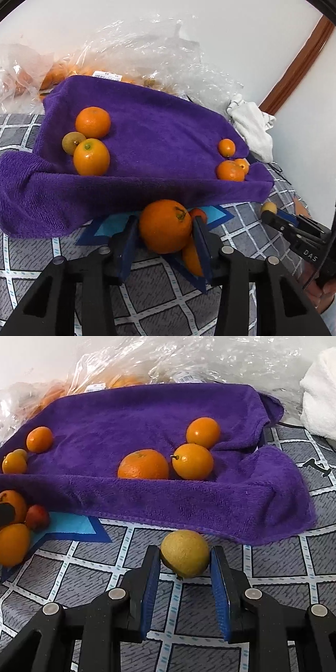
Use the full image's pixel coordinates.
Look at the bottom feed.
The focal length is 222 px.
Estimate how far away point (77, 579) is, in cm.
13.3
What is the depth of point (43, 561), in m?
0.146
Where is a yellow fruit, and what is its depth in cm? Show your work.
Location: (185, 553)
Endpoints: (161, 553), (209, 553)
Span in the image = 209 - 161 = 48 px
Physical span ≈ 2.5 cm
Distance = focal length * physical span / span in the image = 222 * 2.5 / 48 = 11.6 cm
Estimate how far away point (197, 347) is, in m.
0.316
